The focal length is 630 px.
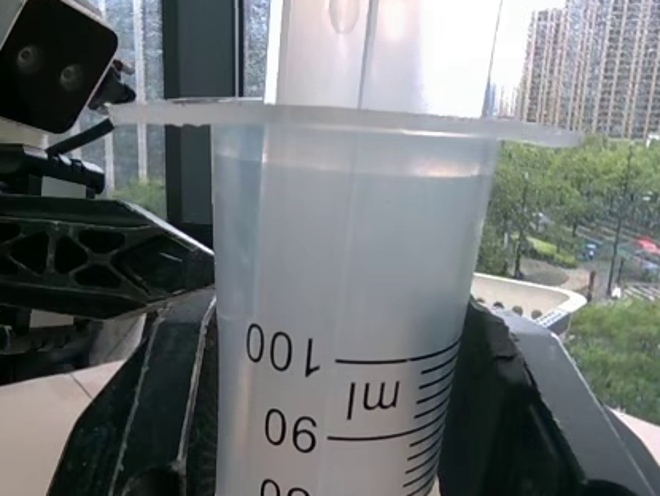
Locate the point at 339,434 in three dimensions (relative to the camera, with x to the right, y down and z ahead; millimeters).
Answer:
(1, 24, 80)

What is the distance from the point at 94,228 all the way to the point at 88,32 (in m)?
0.087

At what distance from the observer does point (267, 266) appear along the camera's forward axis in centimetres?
7.9

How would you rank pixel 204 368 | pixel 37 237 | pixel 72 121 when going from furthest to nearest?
pixel 72 121, pixel 37 237, pixel 204 368

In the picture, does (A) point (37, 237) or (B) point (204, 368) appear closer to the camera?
(B) point (204, 368)

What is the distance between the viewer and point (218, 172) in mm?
83

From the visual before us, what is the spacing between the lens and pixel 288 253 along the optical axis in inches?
3.06

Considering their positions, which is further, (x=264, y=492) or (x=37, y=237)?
(x=37, y=237)

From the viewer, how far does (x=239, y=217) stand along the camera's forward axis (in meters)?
0.081

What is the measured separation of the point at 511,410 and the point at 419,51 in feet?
0.146

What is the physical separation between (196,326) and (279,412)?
0.016m

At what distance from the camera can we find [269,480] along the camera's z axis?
3.30 inches

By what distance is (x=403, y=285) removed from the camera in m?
0.078

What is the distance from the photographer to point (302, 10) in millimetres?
79

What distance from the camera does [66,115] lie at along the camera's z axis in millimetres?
208

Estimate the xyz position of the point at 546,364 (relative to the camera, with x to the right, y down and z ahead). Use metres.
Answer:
(0.026, 0.014, 0.078)

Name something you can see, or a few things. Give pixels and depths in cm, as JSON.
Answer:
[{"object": "graduated barrel", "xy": [349, 382], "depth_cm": 7.9}]
